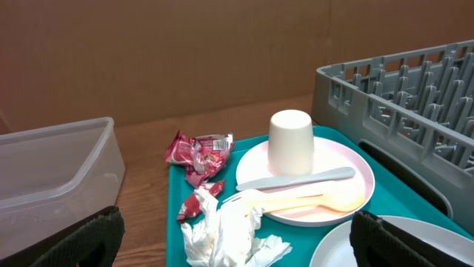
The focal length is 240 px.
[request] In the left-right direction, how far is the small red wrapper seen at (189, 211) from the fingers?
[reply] Left 59mm.
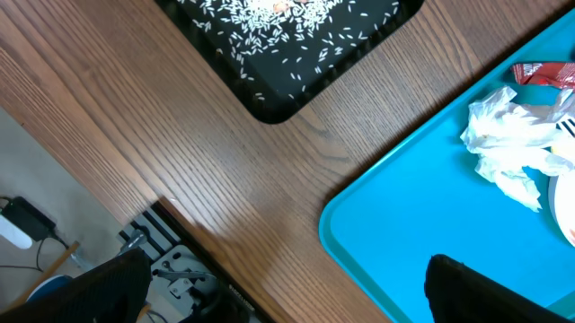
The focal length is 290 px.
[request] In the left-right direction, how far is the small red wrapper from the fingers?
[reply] Right 255mm.
